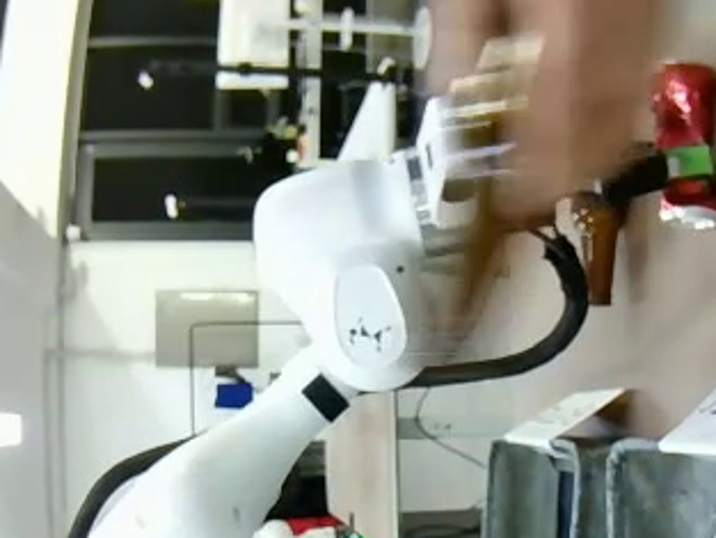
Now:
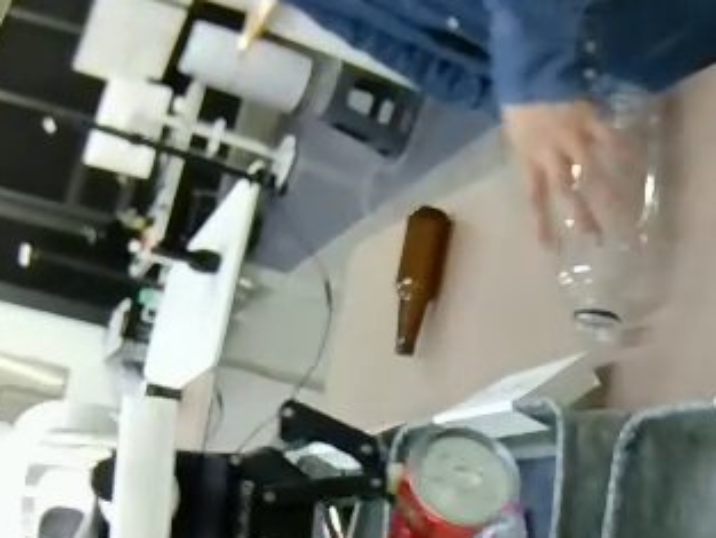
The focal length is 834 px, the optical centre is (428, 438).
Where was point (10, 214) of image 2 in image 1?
[159, 152]
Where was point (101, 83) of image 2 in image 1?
[216, 4]
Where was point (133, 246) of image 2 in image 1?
[291, 156]
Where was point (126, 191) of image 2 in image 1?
[272, 101]
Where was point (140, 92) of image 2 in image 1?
[258, 3]
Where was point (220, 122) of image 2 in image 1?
[348, 12]
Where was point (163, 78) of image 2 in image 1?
out of view
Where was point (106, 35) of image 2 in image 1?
out of view
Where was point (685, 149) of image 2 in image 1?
out of view
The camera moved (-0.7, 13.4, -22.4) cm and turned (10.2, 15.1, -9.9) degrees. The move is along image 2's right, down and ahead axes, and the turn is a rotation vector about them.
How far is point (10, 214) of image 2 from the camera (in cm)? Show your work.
Same point in image 1: (159, 152)
Lens distortion: too large to triangulate
Depth ≈ 574.9 cm
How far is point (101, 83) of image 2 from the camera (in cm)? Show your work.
Same point in image 1: (216, 4)
Lens distortion: too large to triangulate
Depth ≈ 588.0 cm
